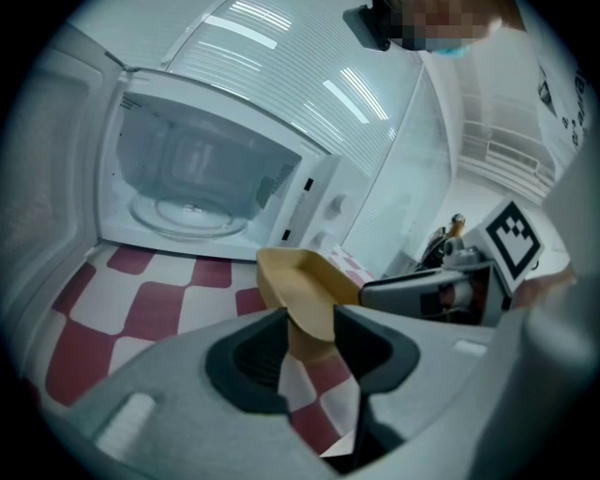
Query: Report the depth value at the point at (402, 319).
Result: 6.7 cm
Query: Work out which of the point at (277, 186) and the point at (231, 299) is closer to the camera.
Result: The point at (231, 299)
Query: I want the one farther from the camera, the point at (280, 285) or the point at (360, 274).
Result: The point at (360, 274)
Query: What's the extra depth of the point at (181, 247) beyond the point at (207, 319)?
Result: 3.8 cm
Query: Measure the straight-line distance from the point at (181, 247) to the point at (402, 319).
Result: 28.0 cm
